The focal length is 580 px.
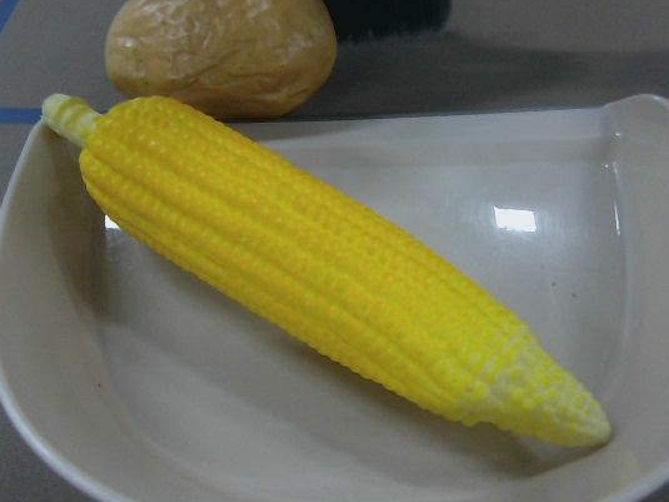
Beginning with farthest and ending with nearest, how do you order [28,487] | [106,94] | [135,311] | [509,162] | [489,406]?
1. [106,94]
2. [509,162]
3. [135,311]
4. [28,487]
5. [489,406]

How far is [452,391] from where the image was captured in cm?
16.1

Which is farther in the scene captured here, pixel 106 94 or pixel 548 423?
pixel 106 94

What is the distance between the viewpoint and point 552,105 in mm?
270

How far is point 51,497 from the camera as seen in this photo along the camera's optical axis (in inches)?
7.22

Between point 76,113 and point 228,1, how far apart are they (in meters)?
0.07

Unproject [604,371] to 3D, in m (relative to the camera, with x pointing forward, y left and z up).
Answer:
(0.202, -0.093, -0.041)

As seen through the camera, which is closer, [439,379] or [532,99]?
[439,379]

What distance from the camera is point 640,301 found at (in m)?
0.21

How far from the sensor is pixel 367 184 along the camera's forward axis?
0.25m

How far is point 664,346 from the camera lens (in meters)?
0.19

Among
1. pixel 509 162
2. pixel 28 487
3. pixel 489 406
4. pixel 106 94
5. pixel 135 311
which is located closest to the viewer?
pixel 489 406

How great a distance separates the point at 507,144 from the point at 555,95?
0.145ft

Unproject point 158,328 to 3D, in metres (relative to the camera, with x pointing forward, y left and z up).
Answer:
(0.213, 0.065, -0.029)

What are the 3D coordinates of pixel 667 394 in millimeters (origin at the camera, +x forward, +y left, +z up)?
(178, -101, -44)

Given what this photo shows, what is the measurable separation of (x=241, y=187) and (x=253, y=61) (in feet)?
0.21

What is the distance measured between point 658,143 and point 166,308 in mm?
195

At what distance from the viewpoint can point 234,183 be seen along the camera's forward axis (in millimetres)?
186

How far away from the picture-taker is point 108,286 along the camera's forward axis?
0.729 ft

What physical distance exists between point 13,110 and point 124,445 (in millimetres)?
180

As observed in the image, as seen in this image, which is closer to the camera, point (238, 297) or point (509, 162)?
point (238, 297)

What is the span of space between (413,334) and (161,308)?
10.2 cm

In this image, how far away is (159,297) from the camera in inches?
8.65
